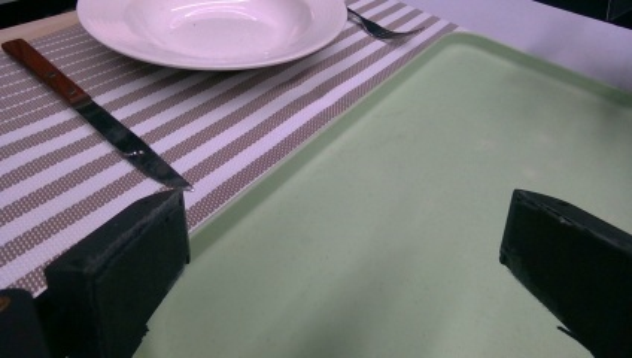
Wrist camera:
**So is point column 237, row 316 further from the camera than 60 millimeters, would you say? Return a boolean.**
true

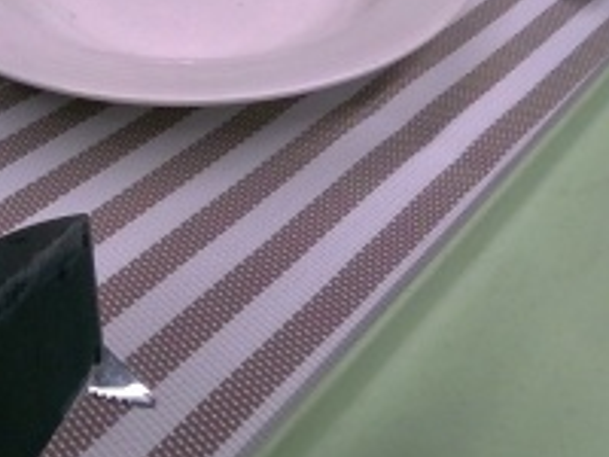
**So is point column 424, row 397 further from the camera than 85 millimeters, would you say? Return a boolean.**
true

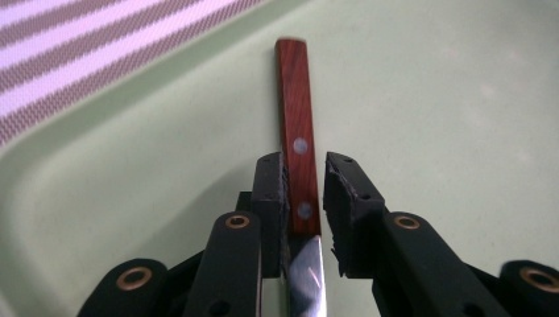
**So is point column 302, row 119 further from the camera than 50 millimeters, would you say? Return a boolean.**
true

